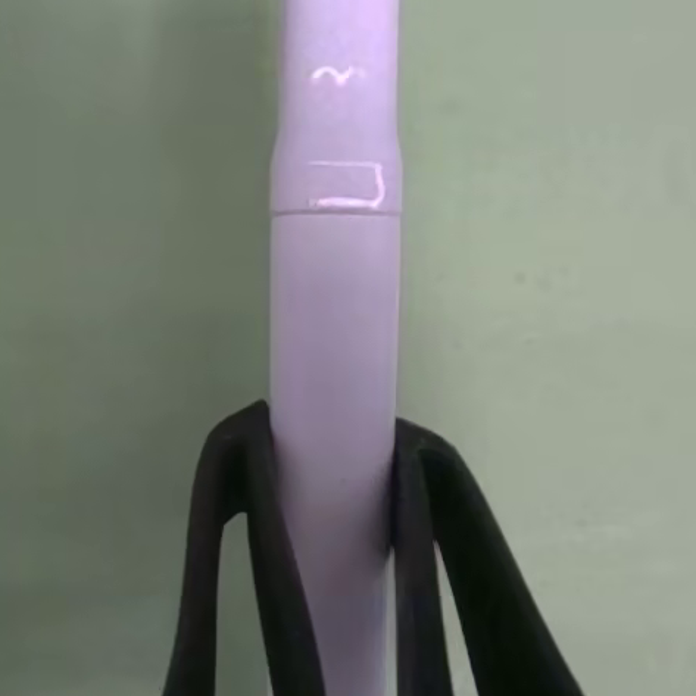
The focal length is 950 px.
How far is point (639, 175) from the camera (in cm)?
14.8
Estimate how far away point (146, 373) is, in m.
0.15
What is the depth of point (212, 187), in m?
0.15
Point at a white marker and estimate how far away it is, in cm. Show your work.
Location: (331, 320)
Opposite edges: (271, 411), (394, 412)
Size in pixels = √((394 − 271)² + (412 − 411)²) = 123 px
Physical size ≈ 1.9 cm
Depth = focal length × physical size ÷ size in pixels = 950 × 1.9 ÷ 123 = 14.7 cm
